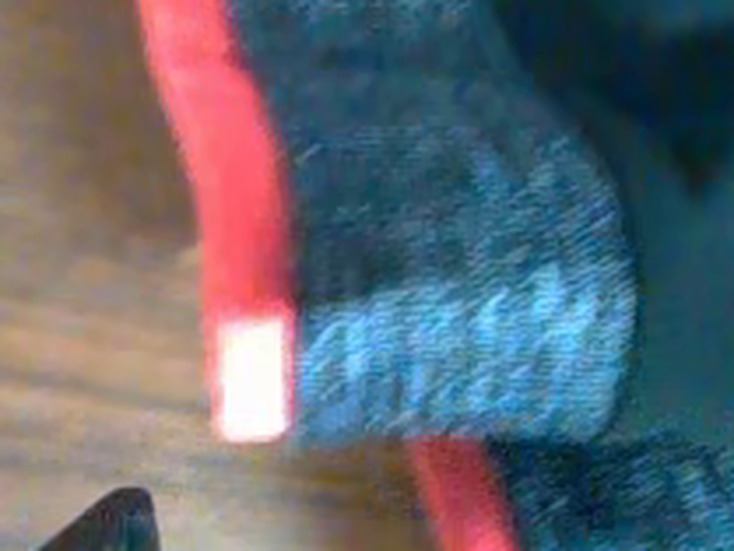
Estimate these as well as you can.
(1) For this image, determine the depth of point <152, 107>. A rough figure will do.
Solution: From the viewpoint of this photo, point <152, 107> is 7 inches away.
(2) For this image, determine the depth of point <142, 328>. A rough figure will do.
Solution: From the viewpoint of this photo, point <142, 328> is 7 inches away.
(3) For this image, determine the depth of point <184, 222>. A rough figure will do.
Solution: From the viewpoint of this photo, point <184, 222> is 7 inches away.
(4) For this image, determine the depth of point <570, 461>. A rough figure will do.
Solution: From the viewpoint of this photo, point <570, 461> is 6 inches away.
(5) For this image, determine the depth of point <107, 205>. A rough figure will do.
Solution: From the viewpoint of this photo, point <107, 205> is 6 inches away.
